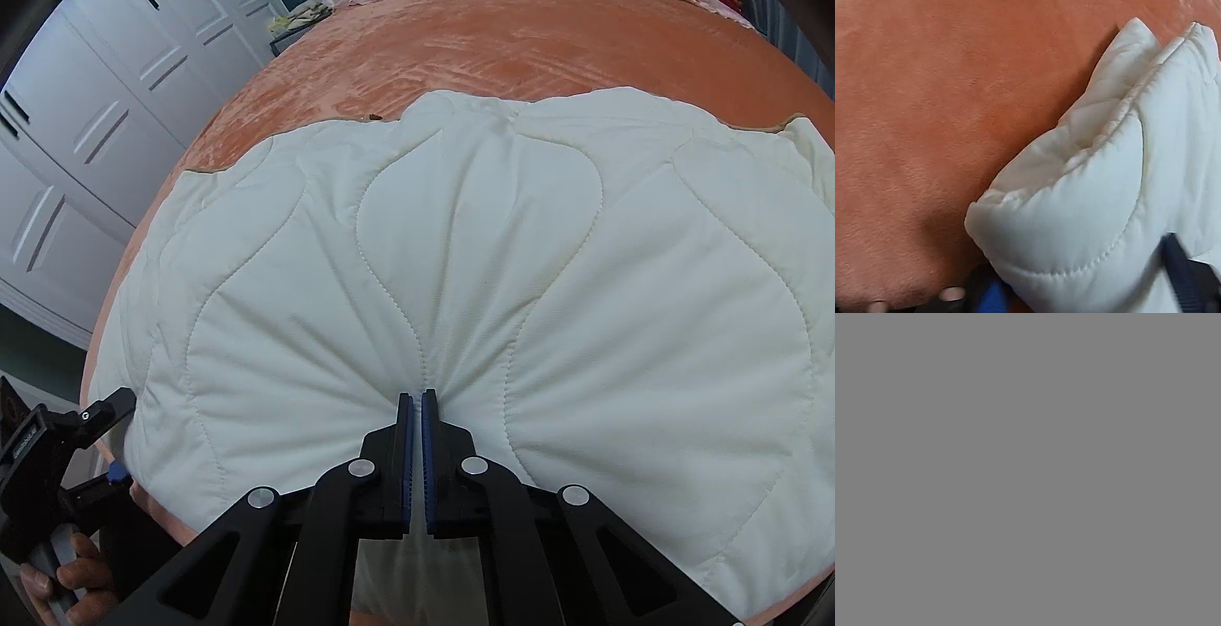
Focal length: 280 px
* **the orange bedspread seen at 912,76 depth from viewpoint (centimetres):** 12
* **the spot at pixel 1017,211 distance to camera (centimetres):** 8
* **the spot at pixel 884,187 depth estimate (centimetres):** 10
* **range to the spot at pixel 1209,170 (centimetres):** 13
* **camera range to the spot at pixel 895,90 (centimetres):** 11
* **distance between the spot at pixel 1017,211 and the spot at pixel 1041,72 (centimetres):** 10
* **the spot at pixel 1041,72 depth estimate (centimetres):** 16
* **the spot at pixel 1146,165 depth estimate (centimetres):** 11
